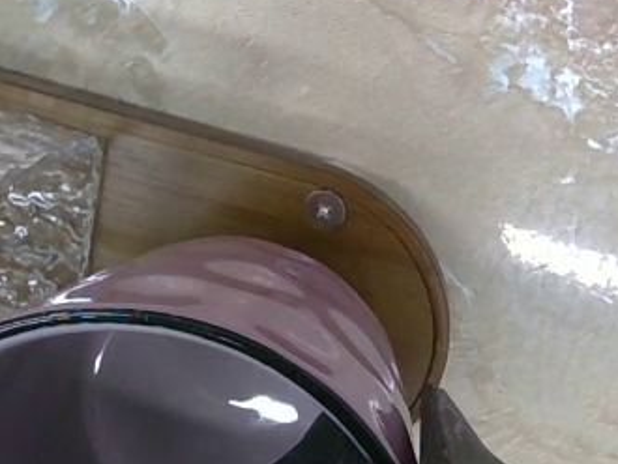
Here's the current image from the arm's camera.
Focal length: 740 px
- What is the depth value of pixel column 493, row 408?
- About 24.3 cm.
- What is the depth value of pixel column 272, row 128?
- About 22.6 cm.
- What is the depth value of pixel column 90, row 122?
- About 20.7 cm.
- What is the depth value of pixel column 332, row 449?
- About 10.4 cm.
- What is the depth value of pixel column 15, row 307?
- About 22.2 cm.
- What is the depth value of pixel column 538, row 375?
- About 23.7 cm.
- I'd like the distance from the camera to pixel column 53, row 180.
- About 20.8 cm.
